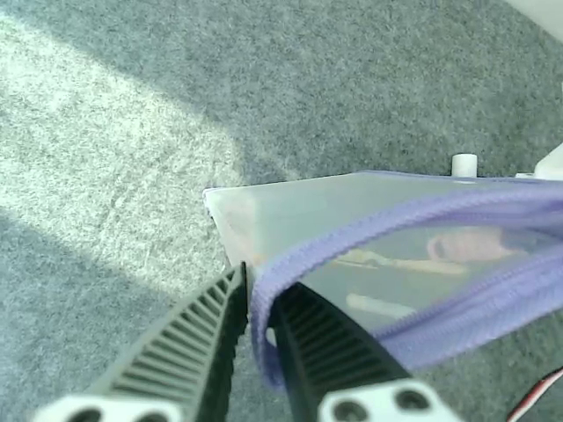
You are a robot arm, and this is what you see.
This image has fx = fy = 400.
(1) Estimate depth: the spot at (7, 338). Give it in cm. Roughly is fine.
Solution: 26 cm.
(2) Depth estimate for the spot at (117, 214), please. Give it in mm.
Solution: 279 mm.
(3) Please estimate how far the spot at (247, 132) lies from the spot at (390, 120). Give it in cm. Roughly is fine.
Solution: 13 cm.
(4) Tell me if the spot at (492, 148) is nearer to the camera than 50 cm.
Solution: Yes.
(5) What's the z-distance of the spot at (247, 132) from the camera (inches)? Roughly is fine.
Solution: 12 in.
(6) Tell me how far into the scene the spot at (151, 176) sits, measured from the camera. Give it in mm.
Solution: 287 mm.
